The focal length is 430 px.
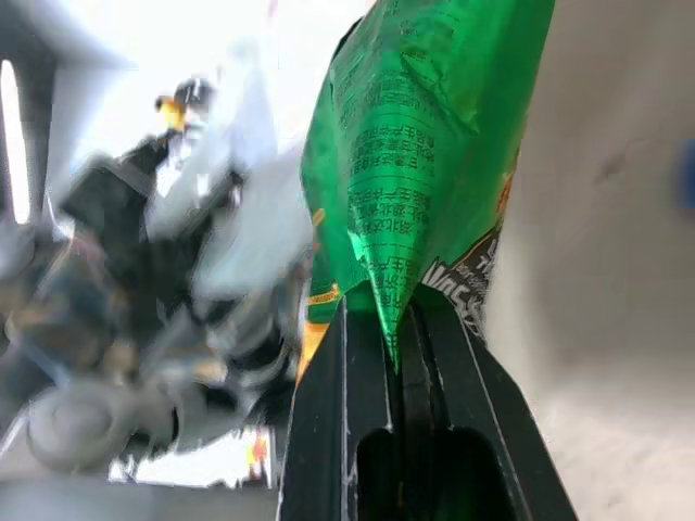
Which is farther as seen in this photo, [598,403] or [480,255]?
[598,403]

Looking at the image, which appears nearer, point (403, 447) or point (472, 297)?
point (403, 447)

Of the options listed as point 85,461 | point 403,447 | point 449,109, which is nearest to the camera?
point 403,447

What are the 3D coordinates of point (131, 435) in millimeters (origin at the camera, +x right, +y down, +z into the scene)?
(-164, 138, 333)

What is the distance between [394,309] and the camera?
0.070m

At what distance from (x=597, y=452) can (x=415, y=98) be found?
0.133 meters

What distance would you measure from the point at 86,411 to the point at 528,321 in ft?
0.984

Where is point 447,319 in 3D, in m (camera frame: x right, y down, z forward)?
(0.018, 0.010, 0.074)

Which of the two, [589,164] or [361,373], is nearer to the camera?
[361,373]

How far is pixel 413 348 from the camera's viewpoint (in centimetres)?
6.8

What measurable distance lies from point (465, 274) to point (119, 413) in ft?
1.032

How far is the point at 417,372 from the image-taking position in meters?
0.065

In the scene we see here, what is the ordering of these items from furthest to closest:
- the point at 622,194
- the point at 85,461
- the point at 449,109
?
1. the point at 85,461
2. the point at 622,194
3. the point at 449,109

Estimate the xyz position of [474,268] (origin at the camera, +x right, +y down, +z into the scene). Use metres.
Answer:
(0.032, 0.002, 0.104)

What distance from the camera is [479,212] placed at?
0.096 meters

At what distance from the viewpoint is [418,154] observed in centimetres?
8.1

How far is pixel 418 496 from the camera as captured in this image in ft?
0.204

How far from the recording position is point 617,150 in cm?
13.3

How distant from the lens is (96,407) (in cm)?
30.8

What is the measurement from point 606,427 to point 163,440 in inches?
13.29

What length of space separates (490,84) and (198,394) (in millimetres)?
371

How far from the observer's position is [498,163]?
0.096 meters
